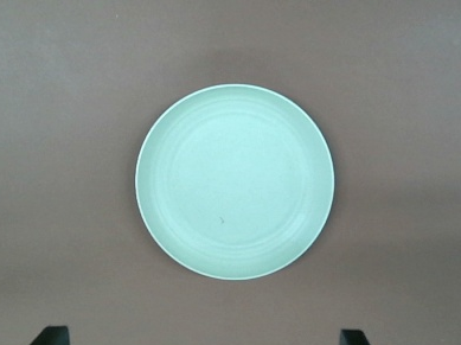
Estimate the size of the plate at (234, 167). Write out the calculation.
Physical size ~ 22.5 cm
Edge pixels: (135, 181), (333, 181)
Size in pixels = 333 - 135 = 198 px
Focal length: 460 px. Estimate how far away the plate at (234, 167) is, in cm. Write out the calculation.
Distance = focal length * physical size / size in pixels = 460 * 22.5 / 198 = 52.3 cm
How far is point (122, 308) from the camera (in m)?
0.566
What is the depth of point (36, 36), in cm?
52.6
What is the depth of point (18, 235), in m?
0.557
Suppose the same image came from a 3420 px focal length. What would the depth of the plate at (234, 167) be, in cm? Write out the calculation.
Distance = focal length * physical size / size in pixels = 3420 * 22.5 / 198 = 388.6 cm
